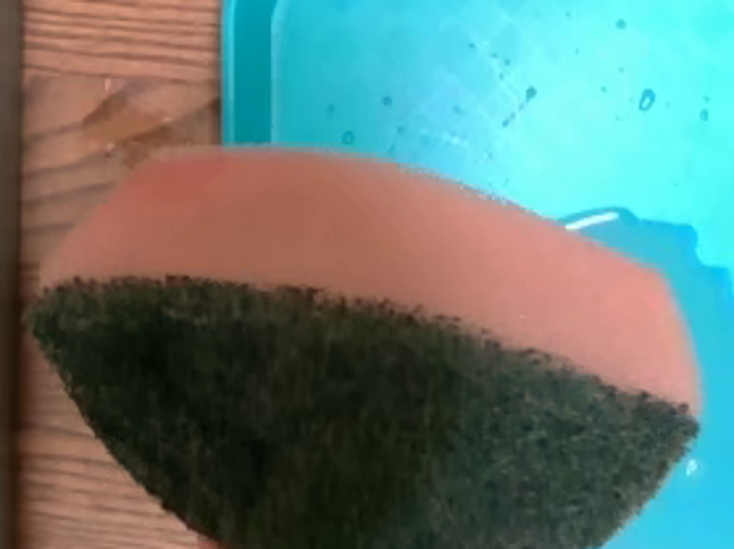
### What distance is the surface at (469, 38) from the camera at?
27.2 cm.

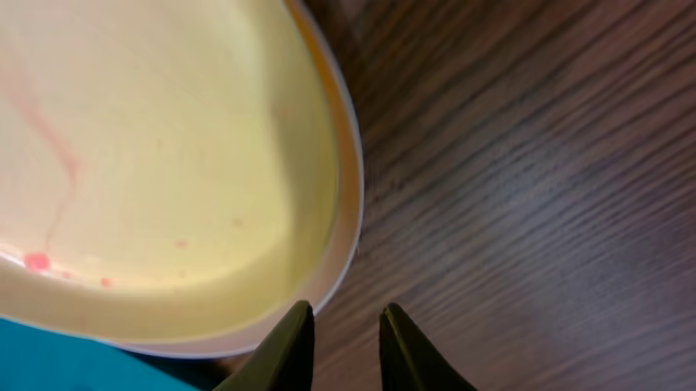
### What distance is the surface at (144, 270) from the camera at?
16.2 cm.

